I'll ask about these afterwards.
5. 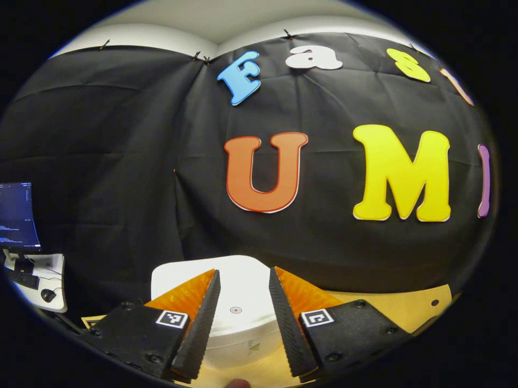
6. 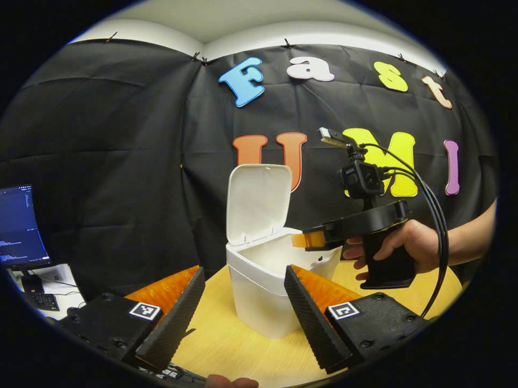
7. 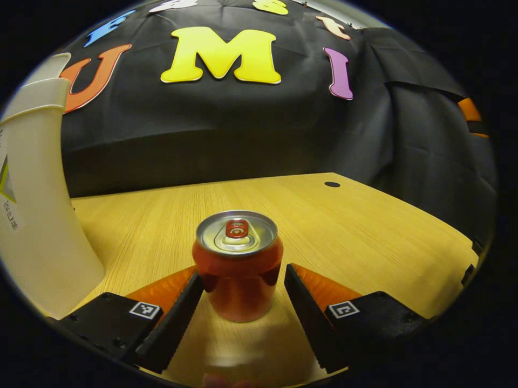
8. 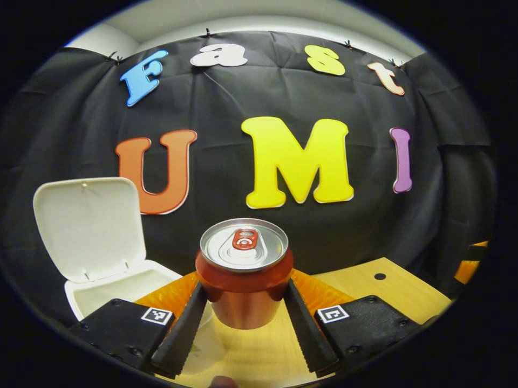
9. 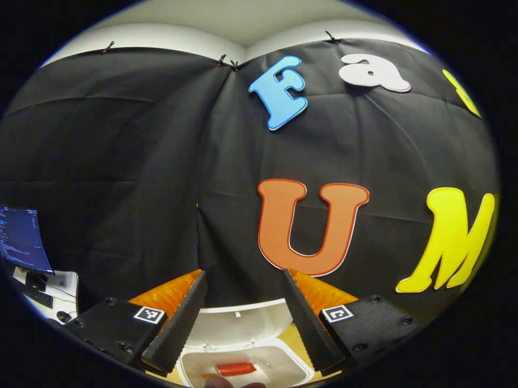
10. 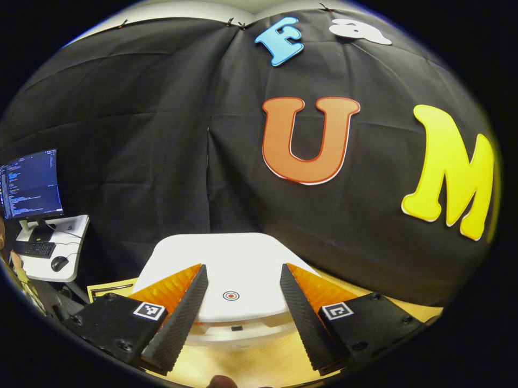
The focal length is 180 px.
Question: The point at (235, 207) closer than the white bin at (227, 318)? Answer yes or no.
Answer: no

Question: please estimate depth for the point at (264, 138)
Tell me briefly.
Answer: 558 mm from the camera.

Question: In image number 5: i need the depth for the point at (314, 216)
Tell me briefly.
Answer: Maybe 495 mm.

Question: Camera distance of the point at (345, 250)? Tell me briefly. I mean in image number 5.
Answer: Roughly 449 mm from the viewpoint.

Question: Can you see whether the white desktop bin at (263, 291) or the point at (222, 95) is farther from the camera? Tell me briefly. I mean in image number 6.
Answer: That would be the point at (222, 95).

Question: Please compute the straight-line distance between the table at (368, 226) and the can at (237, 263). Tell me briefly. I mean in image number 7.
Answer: The distance is about 332 mm.

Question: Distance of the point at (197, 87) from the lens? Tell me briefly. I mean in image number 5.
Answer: Approximately 714 mm.

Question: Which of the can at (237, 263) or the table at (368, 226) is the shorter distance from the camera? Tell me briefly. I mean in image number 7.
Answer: the can

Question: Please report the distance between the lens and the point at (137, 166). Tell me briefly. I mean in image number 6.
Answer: I'd estimate 591 mm.

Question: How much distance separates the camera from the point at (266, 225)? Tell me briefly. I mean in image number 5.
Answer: Around 577 mm.

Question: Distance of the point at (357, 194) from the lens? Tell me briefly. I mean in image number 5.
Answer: Close to 427 mm.

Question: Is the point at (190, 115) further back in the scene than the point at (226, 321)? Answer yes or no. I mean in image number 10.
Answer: yes

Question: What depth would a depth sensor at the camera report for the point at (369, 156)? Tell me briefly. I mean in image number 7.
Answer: Its depth is about 678 mm.

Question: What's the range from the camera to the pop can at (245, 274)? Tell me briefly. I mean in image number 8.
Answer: I'd estimate 90 mm.

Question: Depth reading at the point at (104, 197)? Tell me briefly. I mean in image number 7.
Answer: Roughly 395 mm.

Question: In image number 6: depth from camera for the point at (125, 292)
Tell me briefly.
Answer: Close to 489 mm.

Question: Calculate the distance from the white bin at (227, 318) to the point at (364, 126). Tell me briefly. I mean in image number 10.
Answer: 481 mm

